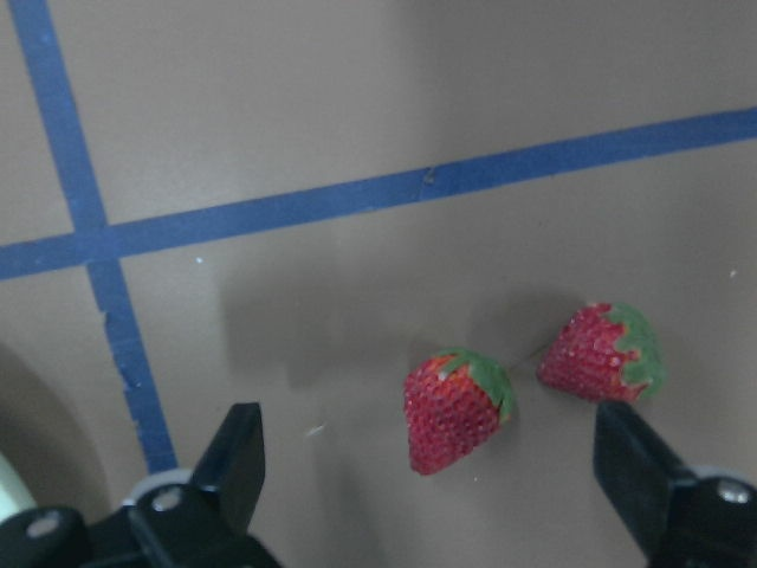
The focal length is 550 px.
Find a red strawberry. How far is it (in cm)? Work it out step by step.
Location: (458, 393)
Endpoints: (410, 437), (498, 366)
Size in pixels = √((498 − 410)² + (437 − 366)²) = 113 px
True size ≈ 3.6 cm
Distance = focal length × true size ÷ size in pixels = 550 × 3.6 ÷ 113 = 17.5 cm
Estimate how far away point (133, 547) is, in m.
0.09
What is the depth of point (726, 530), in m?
0.09
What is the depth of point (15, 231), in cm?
16.0
